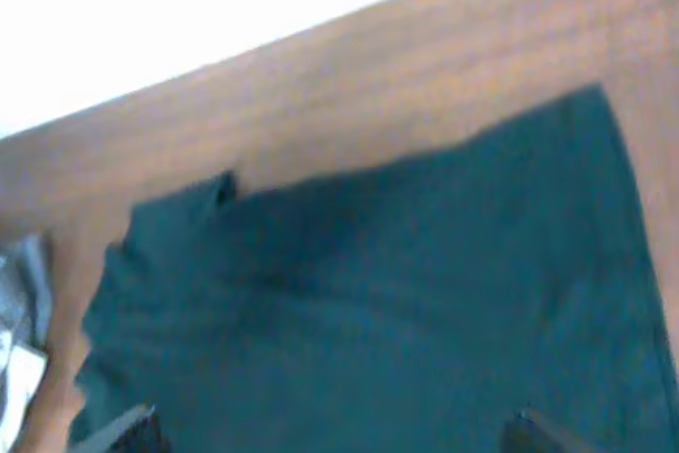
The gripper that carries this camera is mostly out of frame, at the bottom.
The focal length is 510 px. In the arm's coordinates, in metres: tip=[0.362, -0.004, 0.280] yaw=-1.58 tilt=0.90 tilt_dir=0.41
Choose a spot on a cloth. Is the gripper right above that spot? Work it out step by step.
Cloth: pixel (337, 317)
Going straight down, the gripper lands at: (533, 439)
Offset right in the image ≈ -0.147 m
Offset up in the image ≈ 0.098 m
Image right, in the arm's axes = (cos(yaw), sin(yaw)) = (cos(-1.58), sin(-1.58)) = (-0.009, -1.000)
Image up, in the arm's axes = (-sin(yaw), cos(yaw)) = (1.000, -0.009)
Move = offset right × image right + offset up × image up = -0.147 × (-0.009, -1.000) + 0.098 × (1.000, -0.009) = (0.099, 0.146) m
New position = tip + move = (0.362, -0.004) + (0.099, 0.146) = (0.461, 0.142) m
Distance to move = √(0.099² + 0.146²) = 0.176 m
Lined up (within 0.02 m)? 0.176 ≥ 0.02, so no
